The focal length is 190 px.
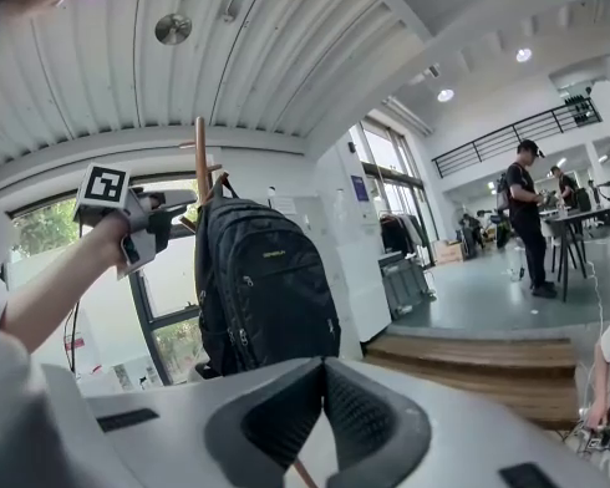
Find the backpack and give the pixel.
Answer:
[262, 280]

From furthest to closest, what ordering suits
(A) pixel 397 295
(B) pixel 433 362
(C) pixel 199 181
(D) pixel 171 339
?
(A) pixel 397 295, (D) pixel 171 339, (B) pixel 433 362, (C) pixel 199 181

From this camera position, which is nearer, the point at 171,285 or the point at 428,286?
the point at 171,285

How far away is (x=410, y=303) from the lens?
2.283 metres

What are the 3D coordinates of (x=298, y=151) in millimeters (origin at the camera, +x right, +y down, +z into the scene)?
(-106, -1221, 2385)

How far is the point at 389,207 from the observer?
13.030 ft

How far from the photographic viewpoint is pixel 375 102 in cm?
162.9

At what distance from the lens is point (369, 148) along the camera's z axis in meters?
4.061

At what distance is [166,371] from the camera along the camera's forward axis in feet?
4.731

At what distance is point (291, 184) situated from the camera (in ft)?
7.617

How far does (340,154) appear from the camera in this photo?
2988 mm

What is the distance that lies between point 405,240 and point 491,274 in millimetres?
1665

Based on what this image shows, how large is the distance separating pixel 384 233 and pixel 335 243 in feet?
4.989

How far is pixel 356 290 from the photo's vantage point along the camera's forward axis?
1.844 m

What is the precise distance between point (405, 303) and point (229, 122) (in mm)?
3066

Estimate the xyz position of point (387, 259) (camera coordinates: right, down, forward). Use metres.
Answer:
(1.082, 0.192, 2.305)

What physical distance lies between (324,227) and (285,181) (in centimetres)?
85.7

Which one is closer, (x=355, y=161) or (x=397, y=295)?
(x=397, y=295)
